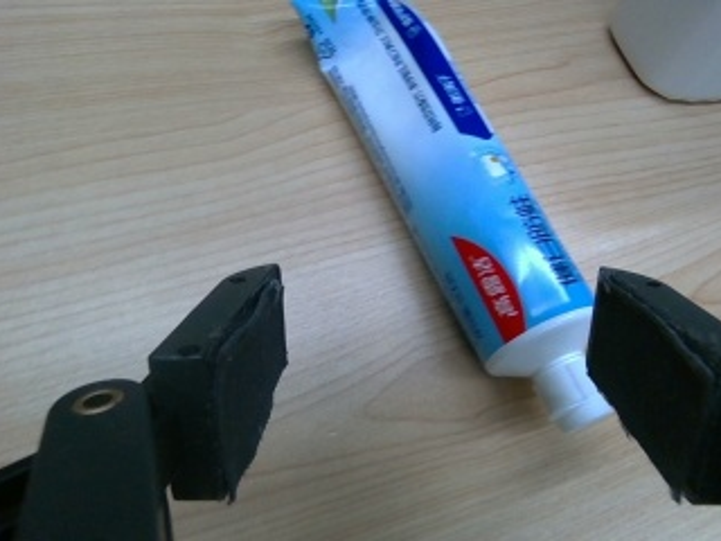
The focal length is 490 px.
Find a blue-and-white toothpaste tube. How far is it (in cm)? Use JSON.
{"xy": [510, 278], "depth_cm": 13.6}
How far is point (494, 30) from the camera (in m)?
0.245
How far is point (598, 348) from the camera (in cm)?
9.5
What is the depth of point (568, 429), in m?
0.133
